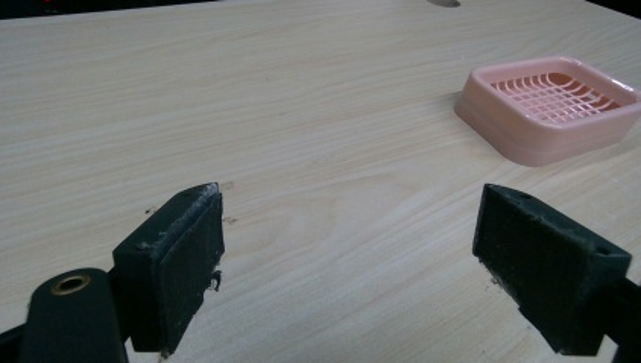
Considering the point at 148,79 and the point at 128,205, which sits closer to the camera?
the point at 128,205

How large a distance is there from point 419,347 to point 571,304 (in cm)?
9.6

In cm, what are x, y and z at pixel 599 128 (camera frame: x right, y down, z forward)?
(19.7, -3.8, 23.1)

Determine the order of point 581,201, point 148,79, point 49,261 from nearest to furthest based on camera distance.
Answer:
point 49,261, point 581,201, point 148,79

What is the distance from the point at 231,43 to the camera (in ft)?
1.094

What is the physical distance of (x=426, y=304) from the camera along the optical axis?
0.161 meters

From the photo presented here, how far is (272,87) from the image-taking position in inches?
11.18

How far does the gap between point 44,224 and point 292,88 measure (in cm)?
19.4

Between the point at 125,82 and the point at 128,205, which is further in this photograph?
the point at 125,82

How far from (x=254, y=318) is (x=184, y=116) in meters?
0.165

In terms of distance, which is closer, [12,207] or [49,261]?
[49,261]

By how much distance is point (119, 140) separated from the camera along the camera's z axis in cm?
22.6

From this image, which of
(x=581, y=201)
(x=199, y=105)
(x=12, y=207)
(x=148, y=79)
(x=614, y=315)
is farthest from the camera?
(x=148, y=79)

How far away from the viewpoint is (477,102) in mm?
253

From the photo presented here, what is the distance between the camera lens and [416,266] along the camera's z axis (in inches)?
6.89

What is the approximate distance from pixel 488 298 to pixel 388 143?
12.2cm

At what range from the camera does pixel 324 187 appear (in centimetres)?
20.9

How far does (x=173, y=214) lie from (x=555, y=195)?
23.9 cm

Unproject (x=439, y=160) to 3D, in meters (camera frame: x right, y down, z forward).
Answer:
(0.085, -0.015, 0.235)

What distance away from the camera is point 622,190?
226mm

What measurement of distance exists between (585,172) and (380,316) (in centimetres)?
19.6

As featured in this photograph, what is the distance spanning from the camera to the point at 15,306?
0.472 feet

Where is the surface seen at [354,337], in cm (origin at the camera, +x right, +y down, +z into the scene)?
(1.5, 7.1, 14.8)
